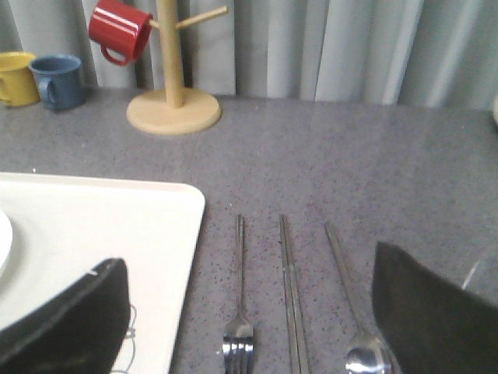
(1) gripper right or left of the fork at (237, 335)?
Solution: Right.
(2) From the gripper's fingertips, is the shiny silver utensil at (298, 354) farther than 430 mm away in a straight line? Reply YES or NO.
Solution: NO.
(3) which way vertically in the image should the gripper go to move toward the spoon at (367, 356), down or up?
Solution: Down.
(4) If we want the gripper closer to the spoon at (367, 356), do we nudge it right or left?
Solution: Right.
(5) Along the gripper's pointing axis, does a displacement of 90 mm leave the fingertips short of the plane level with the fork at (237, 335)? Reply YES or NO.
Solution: YES.
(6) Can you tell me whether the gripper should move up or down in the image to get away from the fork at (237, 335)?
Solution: Up.
